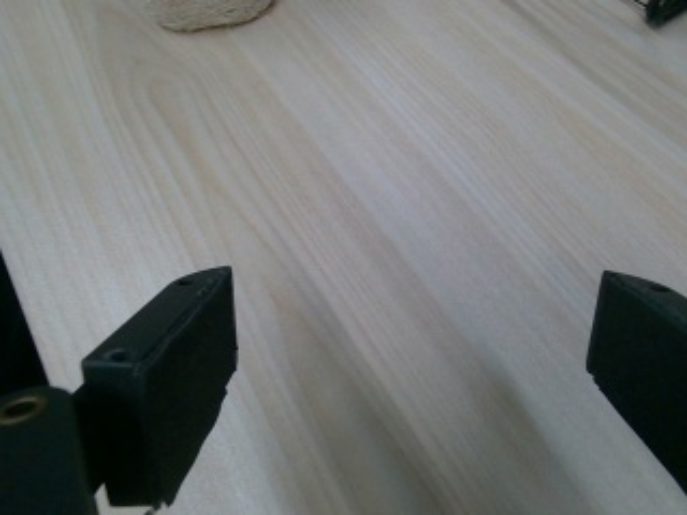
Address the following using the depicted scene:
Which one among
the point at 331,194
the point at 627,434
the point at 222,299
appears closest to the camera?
the point at 222,299

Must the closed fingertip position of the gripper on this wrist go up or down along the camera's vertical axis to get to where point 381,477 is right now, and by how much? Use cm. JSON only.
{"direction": "down", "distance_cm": 5.2}

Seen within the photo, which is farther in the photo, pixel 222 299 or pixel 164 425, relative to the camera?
pixel 222 299

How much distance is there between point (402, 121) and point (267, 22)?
74 millimetres

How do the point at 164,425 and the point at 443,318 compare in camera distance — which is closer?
the point at 164,425

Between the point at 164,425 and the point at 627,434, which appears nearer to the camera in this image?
the point at 164,425

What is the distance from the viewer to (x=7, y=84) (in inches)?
7.51

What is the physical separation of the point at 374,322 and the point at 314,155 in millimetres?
64

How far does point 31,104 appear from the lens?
0.609 ft

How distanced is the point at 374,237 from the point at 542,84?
8.7 centimetres

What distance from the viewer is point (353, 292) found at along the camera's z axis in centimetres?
14.4

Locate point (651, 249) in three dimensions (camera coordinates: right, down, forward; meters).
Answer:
(0.096, -0.002, 0.140)

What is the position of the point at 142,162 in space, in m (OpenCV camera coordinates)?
(-0.072, -0.034, 0.170)

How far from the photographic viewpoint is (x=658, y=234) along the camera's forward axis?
142 millimetres

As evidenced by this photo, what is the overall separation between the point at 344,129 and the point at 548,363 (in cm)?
10.3

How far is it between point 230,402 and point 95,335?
0.159 ft

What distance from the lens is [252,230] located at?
0.15 m

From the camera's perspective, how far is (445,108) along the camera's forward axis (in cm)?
16.7

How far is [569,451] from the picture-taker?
0.398 feet

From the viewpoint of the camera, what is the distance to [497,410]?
0.13 m

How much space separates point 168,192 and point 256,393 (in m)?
0.08

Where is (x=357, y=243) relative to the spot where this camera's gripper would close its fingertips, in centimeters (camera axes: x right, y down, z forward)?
(-1.0, -1.1, 3.8)

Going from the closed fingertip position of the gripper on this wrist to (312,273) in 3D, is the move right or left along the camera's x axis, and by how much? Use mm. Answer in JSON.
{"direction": "left", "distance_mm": 24}

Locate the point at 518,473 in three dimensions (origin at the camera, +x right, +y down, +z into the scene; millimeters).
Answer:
(46, 57, 120)

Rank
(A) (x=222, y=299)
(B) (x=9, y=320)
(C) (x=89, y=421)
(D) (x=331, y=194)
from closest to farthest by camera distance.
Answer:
(C) (x=89, y=421) < (A) (x=222, y=299) < (D) (x=331, y=194) < (B) (x=9, y=320)

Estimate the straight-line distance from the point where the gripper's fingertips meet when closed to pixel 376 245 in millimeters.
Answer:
39

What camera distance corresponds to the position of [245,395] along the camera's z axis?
0.443ft
